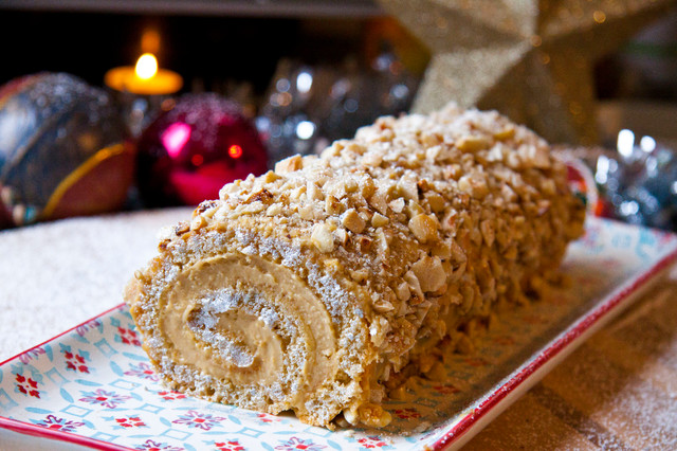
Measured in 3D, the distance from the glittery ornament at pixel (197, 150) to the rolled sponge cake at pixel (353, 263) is 9.1 in.
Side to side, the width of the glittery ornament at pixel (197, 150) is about 2.8 in.
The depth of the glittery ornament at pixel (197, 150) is 22.8 in.
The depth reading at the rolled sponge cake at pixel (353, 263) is 14.6 in.
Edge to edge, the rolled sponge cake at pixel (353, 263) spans 4.0 in.
